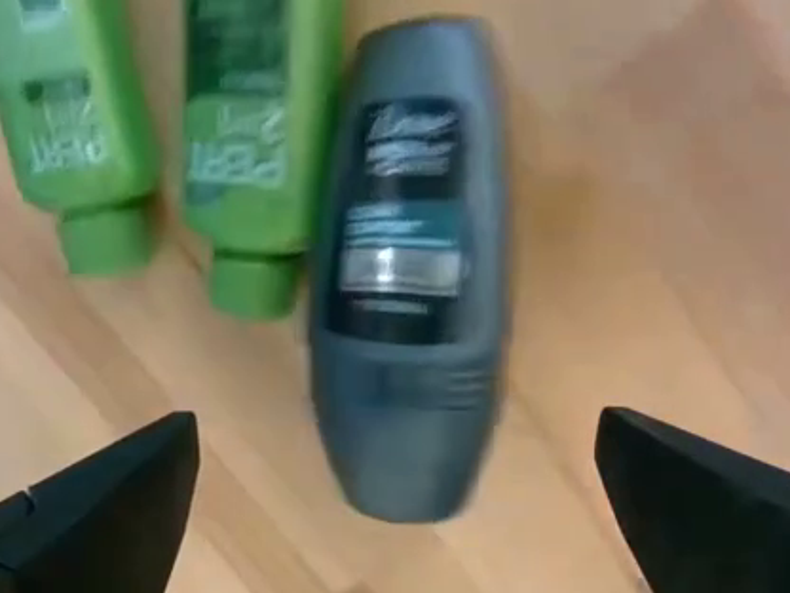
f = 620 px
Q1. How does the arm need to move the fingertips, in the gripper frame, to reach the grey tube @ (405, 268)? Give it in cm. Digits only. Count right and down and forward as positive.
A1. 0.0, -2.5, 2.9

